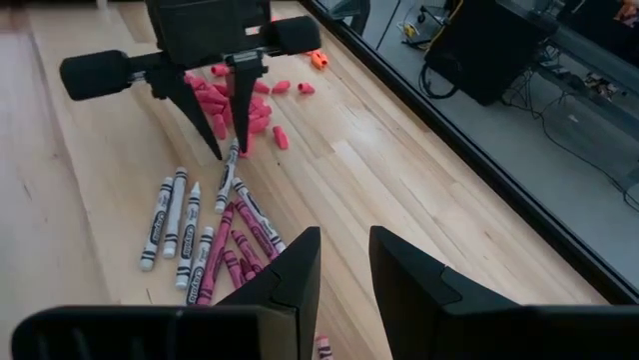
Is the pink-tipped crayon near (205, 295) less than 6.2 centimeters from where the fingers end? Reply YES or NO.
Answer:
NO
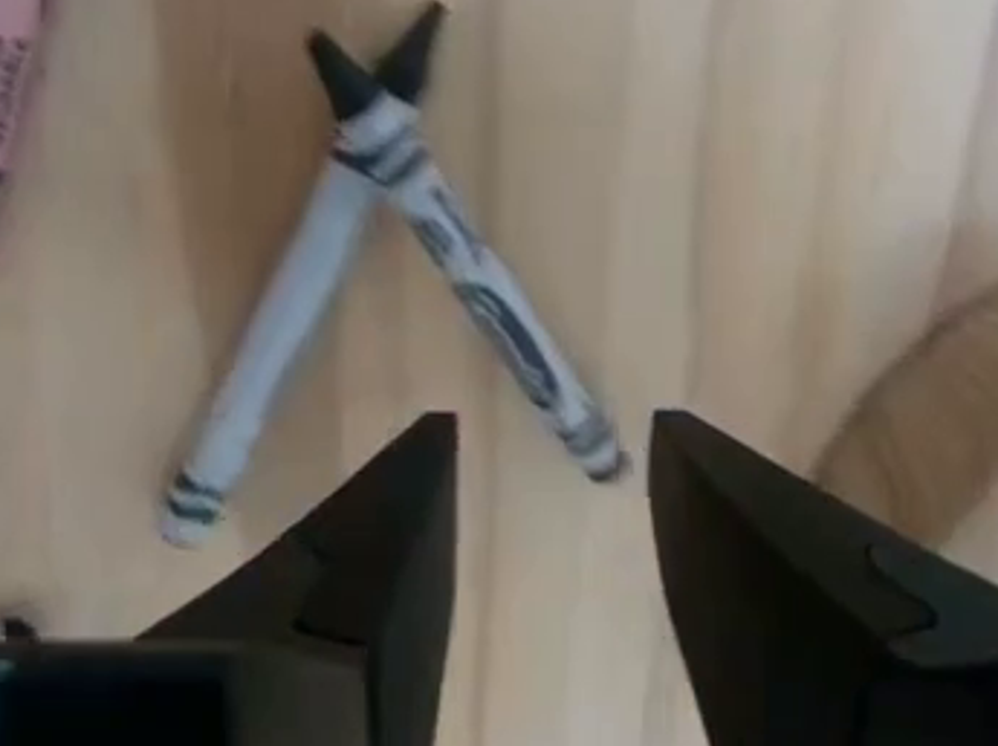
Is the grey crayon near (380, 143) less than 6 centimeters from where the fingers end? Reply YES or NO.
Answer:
YES
